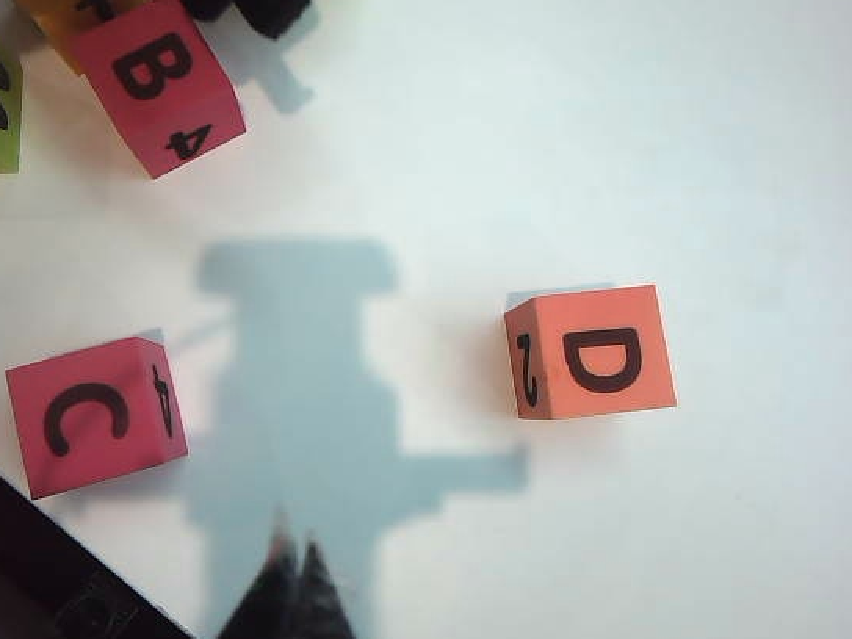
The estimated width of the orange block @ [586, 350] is 6.6 centimetres.
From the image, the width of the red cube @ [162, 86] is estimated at 5.0 centimetres.
